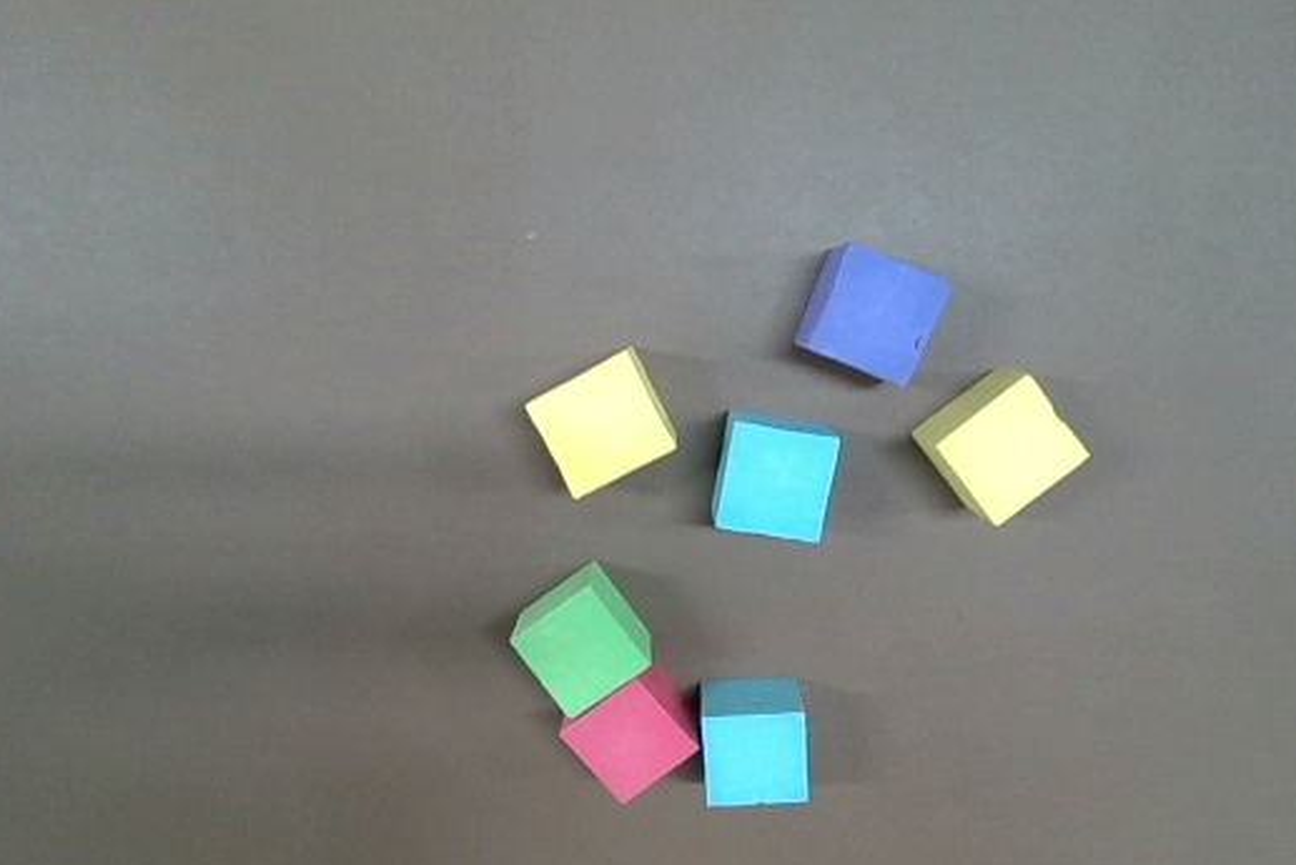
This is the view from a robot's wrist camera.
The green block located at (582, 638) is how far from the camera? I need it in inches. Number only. 21.7
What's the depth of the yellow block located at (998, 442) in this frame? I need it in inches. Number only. 20.5
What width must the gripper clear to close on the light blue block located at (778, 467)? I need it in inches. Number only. 2.4
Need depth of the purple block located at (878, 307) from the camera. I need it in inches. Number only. 20.0
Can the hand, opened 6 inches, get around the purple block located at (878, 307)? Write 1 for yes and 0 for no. 1
